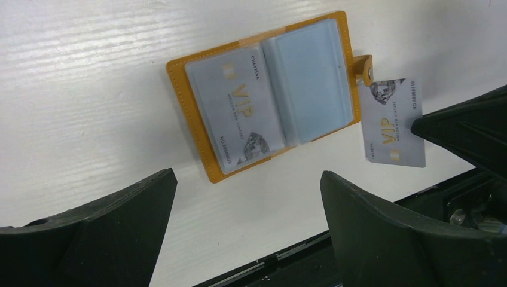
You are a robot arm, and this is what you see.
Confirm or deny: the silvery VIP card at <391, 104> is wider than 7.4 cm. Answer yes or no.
No
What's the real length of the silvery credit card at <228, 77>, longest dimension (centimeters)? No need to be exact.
9 cm
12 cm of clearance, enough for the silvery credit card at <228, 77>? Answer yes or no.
Yes
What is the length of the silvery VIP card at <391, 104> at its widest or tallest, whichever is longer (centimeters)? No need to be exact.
8 cm
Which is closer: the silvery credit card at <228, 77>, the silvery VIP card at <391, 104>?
The silvery credit card
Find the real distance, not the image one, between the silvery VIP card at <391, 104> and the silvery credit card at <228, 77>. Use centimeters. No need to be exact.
15 cm
